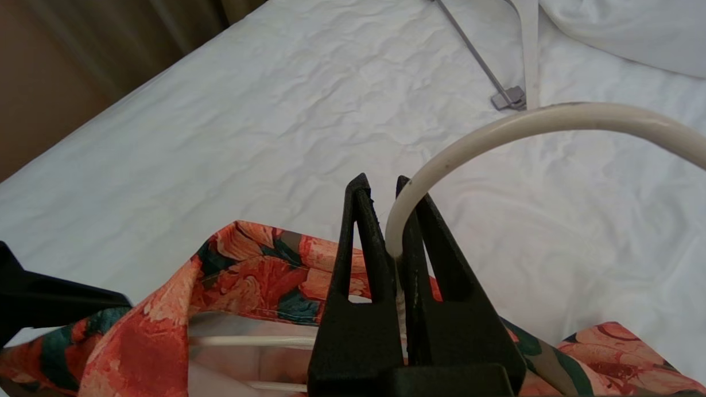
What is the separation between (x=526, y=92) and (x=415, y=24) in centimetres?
28.9

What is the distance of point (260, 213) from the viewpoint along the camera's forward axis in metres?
0.550

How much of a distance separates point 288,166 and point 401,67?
11.53 inches

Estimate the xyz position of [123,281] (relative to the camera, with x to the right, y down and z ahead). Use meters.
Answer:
(-0.319, 0.116, 0.512)

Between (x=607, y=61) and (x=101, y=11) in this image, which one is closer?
(x=607, y=61)

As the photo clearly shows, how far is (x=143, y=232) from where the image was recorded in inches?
21.80

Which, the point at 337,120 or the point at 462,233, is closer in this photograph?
the point at 462,233

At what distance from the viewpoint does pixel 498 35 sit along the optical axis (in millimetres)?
692

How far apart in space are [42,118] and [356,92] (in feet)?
3.828

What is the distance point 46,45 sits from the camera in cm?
115.7

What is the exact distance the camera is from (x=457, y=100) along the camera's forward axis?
0.623m

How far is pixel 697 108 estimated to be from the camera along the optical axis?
1.787 ft

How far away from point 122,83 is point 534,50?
1.387m

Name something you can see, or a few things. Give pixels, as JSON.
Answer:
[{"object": "shirt", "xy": [249, 275]}]

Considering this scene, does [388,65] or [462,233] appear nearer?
[462,233]

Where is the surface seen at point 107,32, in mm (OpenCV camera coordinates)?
(-841, -566, 1265)

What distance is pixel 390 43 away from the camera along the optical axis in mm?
734

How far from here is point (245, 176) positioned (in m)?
0.591
